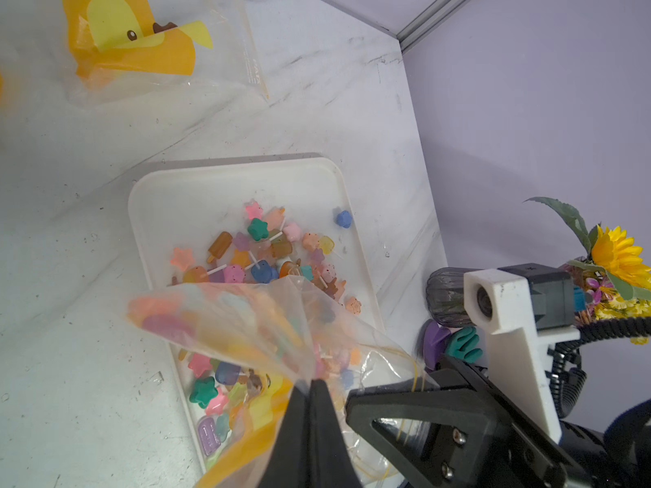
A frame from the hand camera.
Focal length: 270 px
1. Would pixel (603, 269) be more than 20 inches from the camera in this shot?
nope
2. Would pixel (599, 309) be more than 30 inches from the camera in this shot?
nope
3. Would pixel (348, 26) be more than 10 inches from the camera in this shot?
yep
